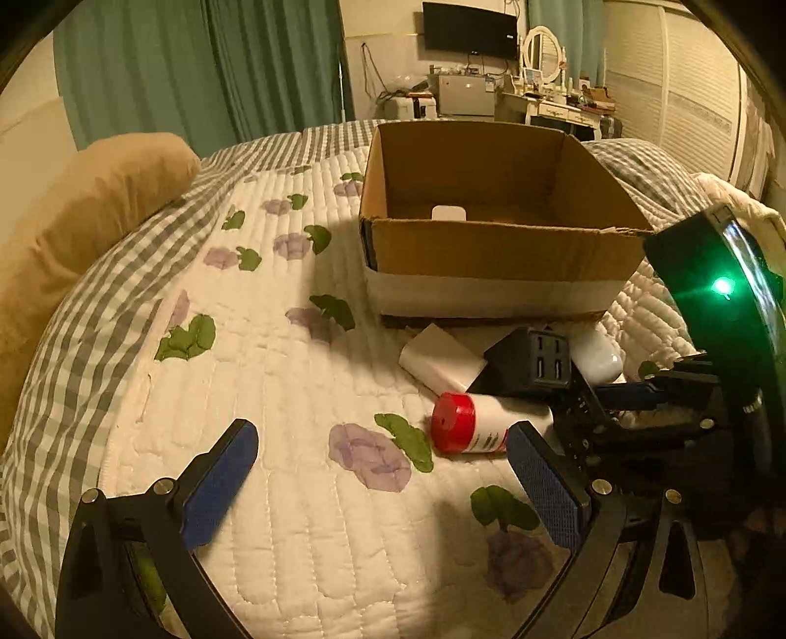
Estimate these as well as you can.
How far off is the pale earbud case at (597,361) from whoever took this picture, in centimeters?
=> 18.3cm
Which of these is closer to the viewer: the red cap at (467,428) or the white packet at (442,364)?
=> the red cap
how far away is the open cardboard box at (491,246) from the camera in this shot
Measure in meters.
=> 0.168m
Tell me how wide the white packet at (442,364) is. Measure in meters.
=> 0.053m
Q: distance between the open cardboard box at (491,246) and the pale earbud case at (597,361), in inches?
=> 4.7in
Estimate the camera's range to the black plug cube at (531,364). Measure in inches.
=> 6.3in
